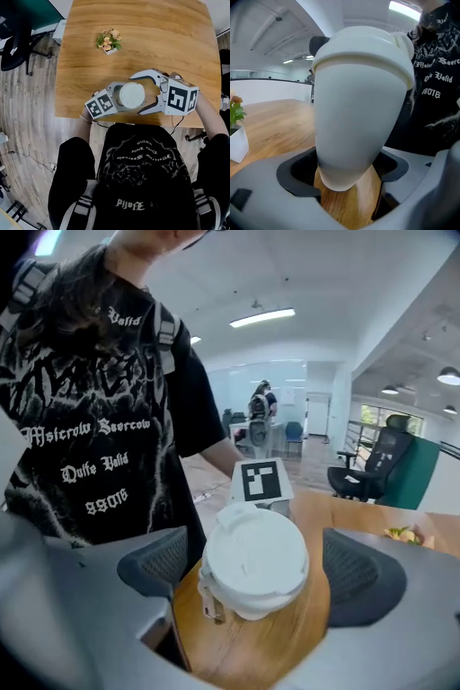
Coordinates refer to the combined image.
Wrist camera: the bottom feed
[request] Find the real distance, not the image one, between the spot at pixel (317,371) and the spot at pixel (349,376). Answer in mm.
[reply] approx 1070 millimetres
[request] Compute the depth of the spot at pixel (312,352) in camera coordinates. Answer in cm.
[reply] Its depth is about 234.8 centimetres.
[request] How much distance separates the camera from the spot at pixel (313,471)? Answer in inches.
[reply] Looks like 88.9 inches.
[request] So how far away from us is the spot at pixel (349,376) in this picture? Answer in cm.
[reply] Looks like 210.2 centimetres.
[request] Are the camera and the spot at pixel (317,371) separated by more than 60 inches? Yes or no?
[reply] yes
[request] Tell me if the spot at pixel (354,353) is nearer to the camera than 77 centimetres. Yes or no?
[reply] no
